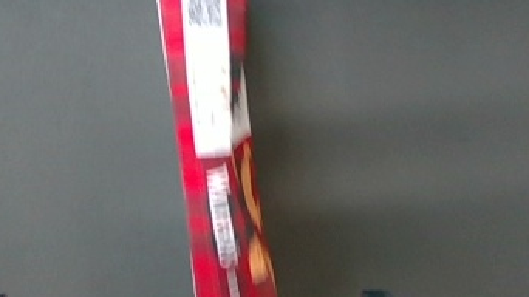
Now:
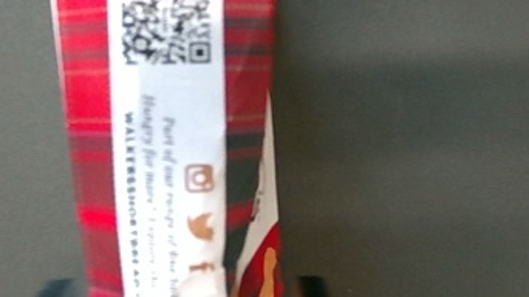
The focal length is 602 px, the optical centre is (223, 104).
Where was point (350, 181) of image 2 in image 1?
[290, 105]
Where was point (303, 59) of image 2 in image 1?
[260, 37]
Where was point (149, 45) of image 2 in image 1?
[199, 16]
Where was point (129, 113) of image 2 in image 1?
[192, 42]
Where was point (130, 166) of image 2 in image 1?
[193, 62]
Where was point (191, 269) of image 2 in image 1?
[217, 101]
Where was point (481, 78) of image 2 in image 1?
[358, 43]
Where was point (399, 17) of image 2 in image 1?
[311, 12]
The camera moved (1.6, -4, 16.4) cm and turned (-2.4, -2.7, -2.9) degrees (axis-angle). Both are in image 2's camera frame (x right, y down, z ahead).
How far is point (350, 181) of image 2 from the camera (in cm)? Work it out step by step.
Match in image 1: (290, 105)
Lens distortion: small
Without the rotation = (290, 105) rotated by (2.4, 2.7, 2.9) degrees = (319, 84)
Disparity in y = 84 − 181 = -97 px
Pixels from centre = 84 − 104 = -20 px
Depth = (focal length × move down − pixels from centre × move ahead) ÷ disparity = (602 × (-4) − (-20) × 16.4) ÷ (-97) = (-2408 − (-328)) ÷ (-97) = -2080 ÷ (-97) = 21.4 cm
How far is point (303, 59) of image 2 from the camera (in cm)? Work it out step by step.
Match in image 1: (260, 37)
Lens distortion: small
Without the rotation = (260, 37) rotated by (2.4, 2.7, 2.9) degrees = (293, 14)
Disparity in y = 14 − 59 = -45 px
Pixels from centre = 14 − 104 = -90 px
Depth = (focal length × move down − pixels from centre × move ahead) ÷ disparity = (602 × (-4) − (-90) × 16.4) ÷ (-45) = (-2408 − (-1476)) ÷ (-45) = -932 ÷ (-45) = 20.7 cm
